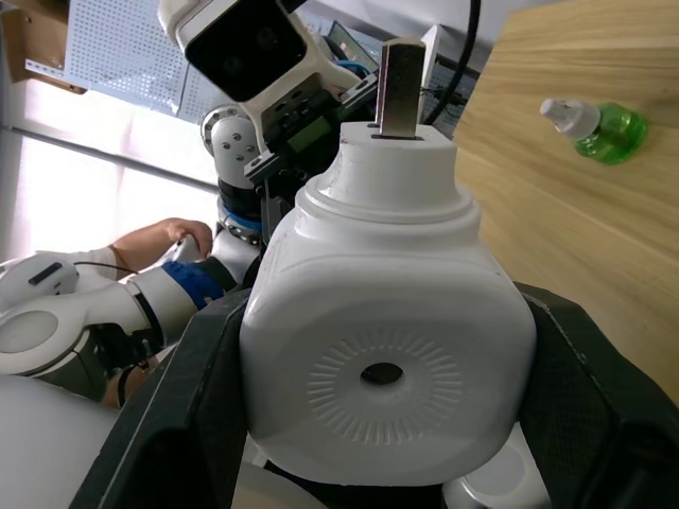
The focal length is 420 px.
Judging by depth only, is the point at (581,46) nearer to the viewer than the point at (382,132)?
Answer: No
Seen from the camera, which is farther off, the point at (320,195) or the point at (575,160)?
Answer: The point at (575,160)
Where along the depth axis is the point at (617,176), counting from the camera? No need to be exact. Say it as you would aloud.
Answer: Three hundred fifty-nine millimetres
Please verify whether the lens is less than 190 millimetres from the point at (228,260).
Answer: No
Does the gap between the lens and the point at (326,98) exceed 78 millimetres?
Answer: Yes
Roughly how far is the point at (382,132) from the point at (326,98) in the actual scene? No need to be exact. Say it as you would aloud.
Answer: One hundred eleven millimetres
